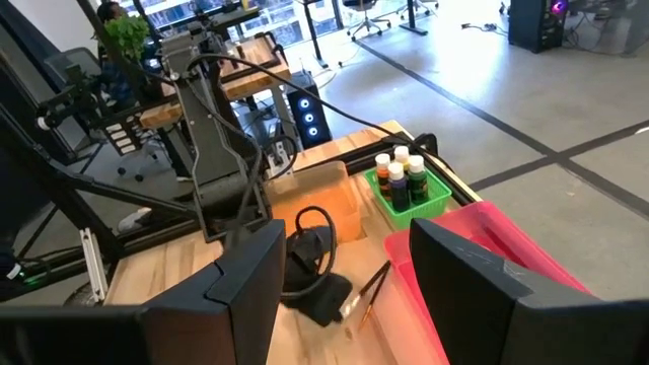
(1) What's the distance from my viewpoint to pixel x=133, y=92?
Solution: 1665 millimeters from the camera.
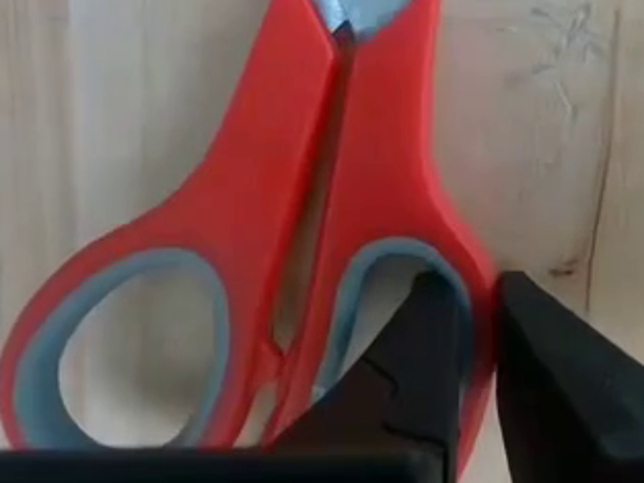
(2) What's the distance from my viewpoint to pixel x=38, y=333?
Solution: 115 millimeters from the camera.
